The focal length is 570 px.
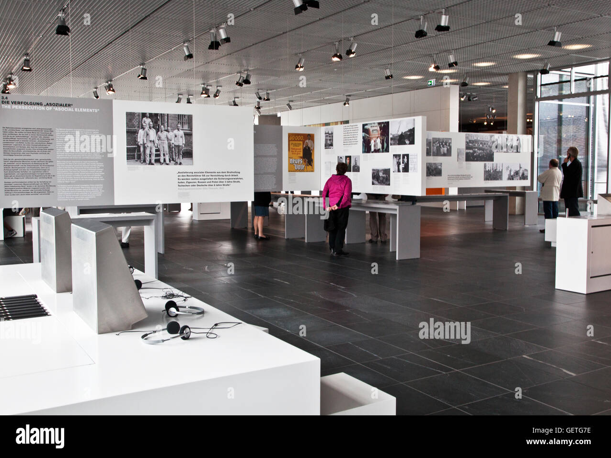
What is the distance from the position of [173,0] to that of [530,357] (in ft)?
26.8

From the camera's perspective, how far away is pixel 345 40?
1263cm

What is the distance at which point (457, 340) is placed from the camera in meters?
4.83

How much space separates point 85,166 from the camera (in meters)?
6.01

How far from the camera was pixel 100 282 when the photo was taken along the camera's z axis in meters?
2.38

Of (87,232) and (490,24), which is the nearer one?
(87,232)

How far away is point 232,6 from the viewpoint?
9917mm

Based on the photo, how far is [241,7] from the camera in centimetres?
1000

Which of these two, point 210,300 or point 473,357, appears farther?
point 210,300

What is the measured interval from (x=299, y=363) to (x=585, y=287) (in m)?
5.63

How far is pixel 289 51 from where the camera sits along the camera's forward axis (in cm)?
1354

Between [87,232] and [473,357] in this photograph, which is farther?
[473,357]

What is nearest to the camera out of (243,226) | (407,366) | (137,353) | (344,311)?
(137,353)

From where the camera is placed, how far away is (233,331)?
8.12ft

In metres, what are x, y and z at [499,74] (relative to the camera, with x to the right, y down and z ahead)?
(5.77, -4.61, 17.05)

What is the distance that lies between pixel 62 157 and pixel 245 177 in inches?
79.3

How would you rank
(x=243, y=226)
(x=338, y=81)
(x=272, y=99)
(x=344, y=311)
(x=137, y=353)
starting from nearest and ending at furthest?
(x=137, y=353) < (x=344, y=311) < (x=243, y=226) < (x=338, y=81) < (x=272, y=99)

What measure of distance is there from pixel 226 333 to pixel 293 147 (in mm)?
8194

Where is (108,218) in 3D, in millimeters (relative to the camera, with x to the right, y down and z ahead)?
(-2324, -121, 6714)

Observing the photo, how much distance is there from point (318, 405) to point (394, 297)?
4.52 meters

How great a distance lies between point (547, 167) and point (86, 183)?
1471cm

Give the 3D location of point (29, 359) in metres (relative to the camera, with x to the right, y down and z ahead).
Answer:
(-1.02, 0.48, 2.11)

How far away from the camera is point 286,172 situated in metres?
10.4
